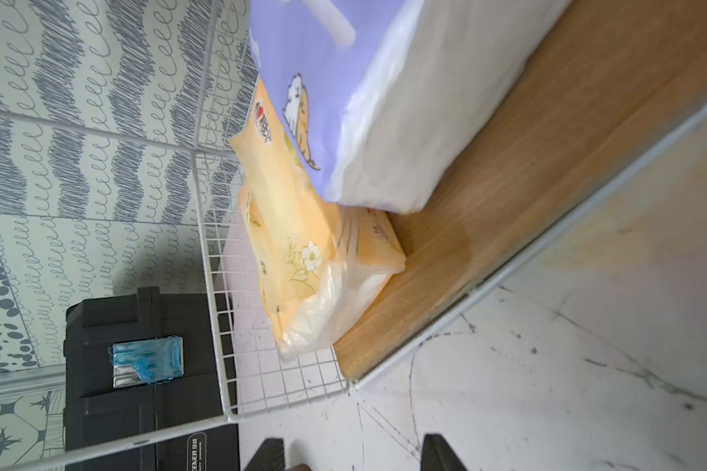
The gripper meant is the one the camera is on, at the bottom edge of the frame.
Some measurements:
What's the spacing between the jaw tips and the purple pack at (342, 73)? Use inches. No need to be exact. 4 in
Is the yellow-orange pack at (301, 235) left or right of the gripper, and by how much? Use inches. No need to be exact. left: 1 in
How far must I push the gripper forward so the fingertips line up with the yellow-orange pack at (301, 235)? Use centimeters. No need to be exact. 8 cm
